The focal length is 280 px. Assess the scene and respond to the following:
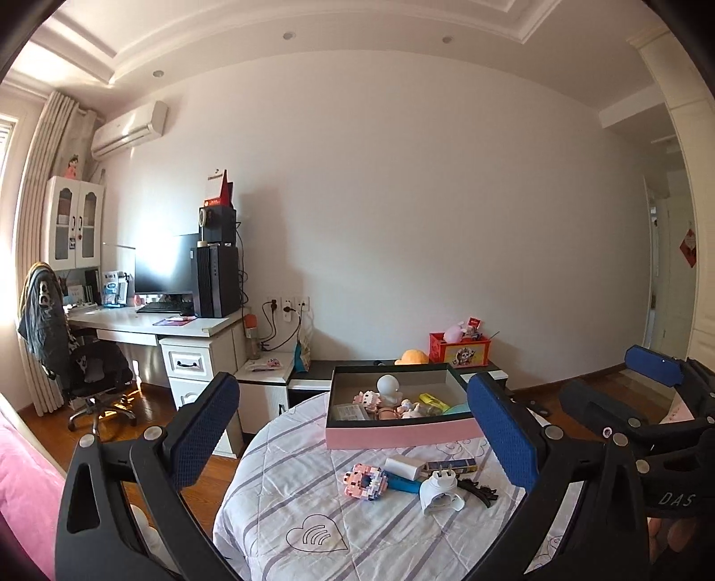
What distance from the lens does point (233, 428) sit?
122.4 centimetres

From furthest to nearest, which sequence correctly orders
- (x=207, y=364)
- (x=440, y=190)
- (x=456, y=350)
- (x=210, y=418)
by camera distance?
(x=440, y=190) > (x=456, y=350) > (x=207, y=364) > (x=210, y=418)

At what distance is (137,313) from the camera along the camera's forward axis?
136.5 cm

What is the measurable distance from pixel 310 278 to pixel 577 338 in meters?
2.164

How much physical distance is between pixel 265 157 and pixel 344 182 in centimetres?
54.2

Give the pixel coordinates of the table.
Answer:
[277,505]

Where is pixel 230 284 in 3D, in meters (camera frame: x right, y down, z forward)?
(-0.658, -0.049, 1.405)

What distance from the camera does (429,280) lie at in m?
1.628

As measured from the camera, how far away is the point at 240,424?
1.314 meters

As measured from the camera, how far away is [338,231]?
1593mm

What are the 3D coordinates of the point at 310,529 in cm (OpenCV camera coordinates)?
(-4.8, 27.7, 23.3)

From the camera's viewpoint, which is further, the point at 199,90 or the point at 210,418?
the point at 199,90

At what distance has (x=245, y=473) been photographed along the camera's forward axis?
0.324 meters

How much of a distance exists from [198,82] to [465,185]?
2201 millimetres

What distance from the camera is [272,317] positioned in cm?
161.5

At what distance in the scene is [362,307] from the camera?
5.364ft

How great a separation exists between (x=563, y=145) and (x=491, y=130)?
77.8 cm
